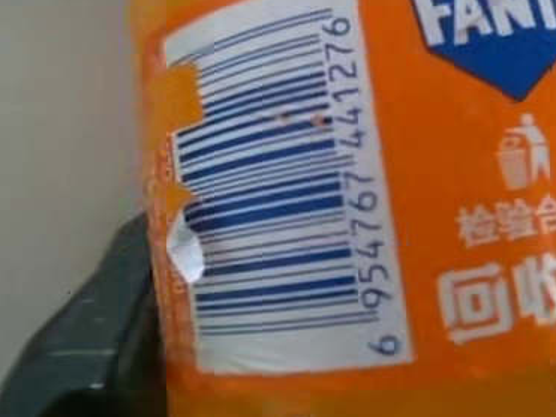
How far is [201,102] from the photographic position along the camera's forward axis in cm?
6.3

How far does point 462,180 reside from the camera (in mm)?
55

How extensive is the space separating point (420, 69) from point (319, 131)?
11 millimetres

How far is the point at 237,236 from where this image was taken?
0.202ft

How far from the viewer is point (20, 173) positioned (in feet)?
0.342

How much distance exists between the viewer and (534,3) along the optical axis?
57 millimetres

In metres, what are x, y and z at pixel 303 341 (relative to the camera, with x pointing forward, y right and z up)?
(0.058, 0.003, -0.013)

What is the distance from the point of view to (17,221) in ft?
0.337

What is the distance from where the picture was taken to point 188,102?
65 mm

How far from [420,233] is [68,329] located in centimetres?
3.9

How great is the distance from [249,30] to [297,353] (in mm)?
33

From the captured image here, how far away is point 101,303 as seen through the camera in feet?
0.228

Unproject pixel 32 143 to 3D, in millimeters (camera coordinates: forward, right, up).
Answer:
(105, -41, 11)

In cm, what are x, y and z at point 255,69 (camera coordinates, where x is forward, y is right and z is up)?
(6.0, -0.2, 1.4)

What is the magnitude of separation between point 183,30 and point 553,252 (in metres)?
0.045

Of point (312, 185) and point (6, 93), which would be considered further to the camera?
point (6, 93)

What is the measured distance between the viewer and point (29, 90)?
0.352ft

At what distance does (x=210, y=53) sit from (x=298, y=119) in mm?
13

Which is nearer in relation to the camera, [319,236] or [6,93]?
[319,236]
